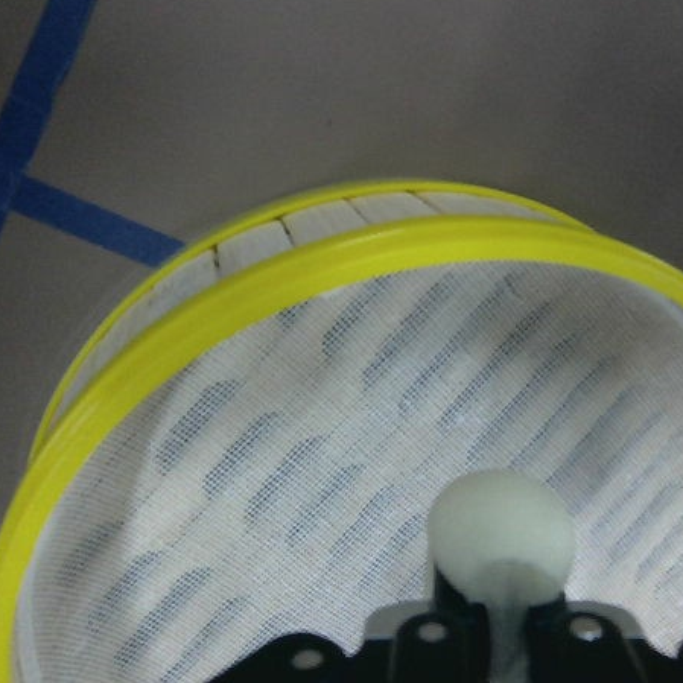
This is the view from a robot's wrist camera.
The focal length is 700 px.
**Compute the up-down displacement of the cream-white bun at pixel 502,528 from the gripper's pointing axis in the gripper's frame. Use inches.**
0.7 in up.

**How much distance separates the camera from the cream-white bun at pixel 502,528 in inches?**
5.4 in.

